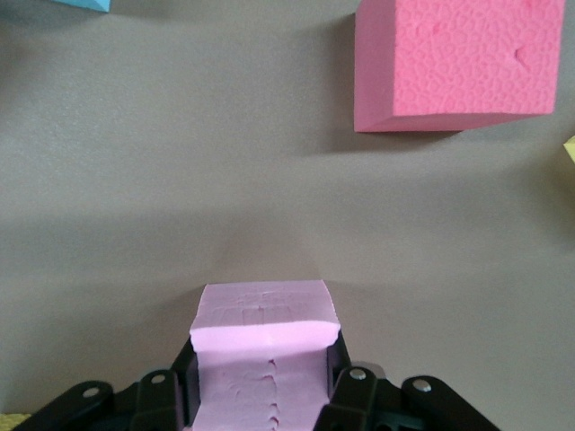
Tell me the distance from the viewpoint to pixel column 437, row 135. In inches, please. approximately 7.2 inches
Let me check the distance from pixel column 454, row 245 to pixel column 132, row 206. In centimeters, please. approximately 17.5 centimeters
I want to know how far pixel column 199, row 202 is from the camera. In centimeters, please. approximately 18.1 centimeters
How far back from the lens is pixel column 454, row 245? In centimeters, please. approximately 19.3 centimeters
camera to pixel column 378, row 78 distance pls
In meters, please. approximately 0.136 meters
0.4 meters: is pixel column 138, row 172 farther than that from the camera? nope
